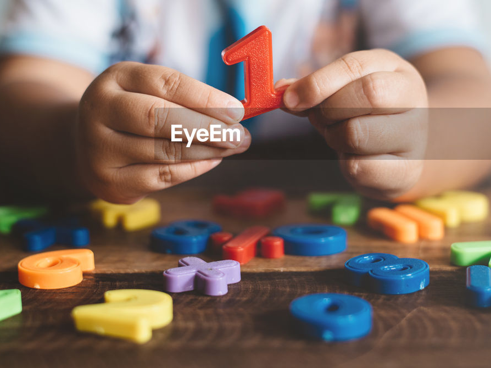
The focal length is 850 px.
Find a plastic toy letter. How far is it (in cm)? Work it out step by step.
Position in the image: (126, 314)
Opposite edges: (74, 320), (171, 310)
Size in the image = √((171 − 74)² + (320 − 310)²) = 98 px
True size ≈ 3.5 cm
Depth = focal length × true size / size in the image = 850 × 3.5 / 98 = 30.4 cm
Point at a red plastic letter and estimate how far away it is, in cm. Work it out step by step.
Position in the image: (255, 71)
Opposite edges: (249, 34), (262, 112)
Size in the image = √((262 − 249)² + (112 − 34)²) = 79 px
True size ≈ 3.5 cm
Depth = focal length × true size / size in the image = 850 × 3.5 / 79 = 37.7 cm
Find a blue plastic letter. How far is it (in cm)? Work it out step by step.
Position in the image: (388, 273)
Opposite edges: (345, 268), (429, 278)
Size in the image = √((429 − 345)² + (278 − 268)²) = 85 px
True size ≈ 3.3 cm
Depth = focal length × true size / size in the image = 850 × 3.3 / 85 = 33.0 cm
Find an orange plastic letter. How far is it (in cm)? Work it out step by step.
Position in the image: (55, 268)
Opposite edges: (18, 276), (93, 261)
Size in the image = √((93 − 18)² + (276 − 261)²) = 76 px
True size ≈ 3.1 cm
Depth = focal length × true size / size in the image = 850 × 3.1 / 76 = 34.7 cm
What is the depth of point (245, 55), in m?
0.367
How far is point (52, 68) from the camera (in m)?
0.549
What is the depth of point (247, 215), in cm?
44.8
